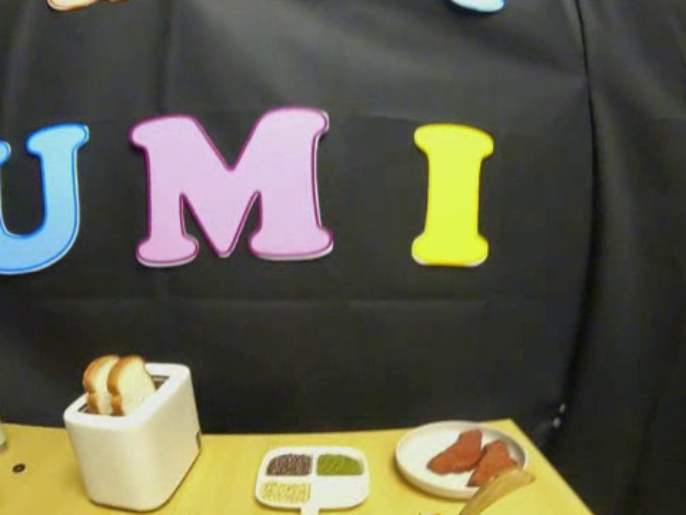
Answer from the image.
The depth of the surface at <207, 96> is 77.1 centimeters.
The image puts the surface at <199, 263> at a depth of 78.1 centimeters.
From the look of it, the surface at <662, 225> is 79.7 centimeters from the camera.
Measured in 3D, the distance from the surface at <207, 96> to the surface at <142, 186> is 22.2 centimeters.
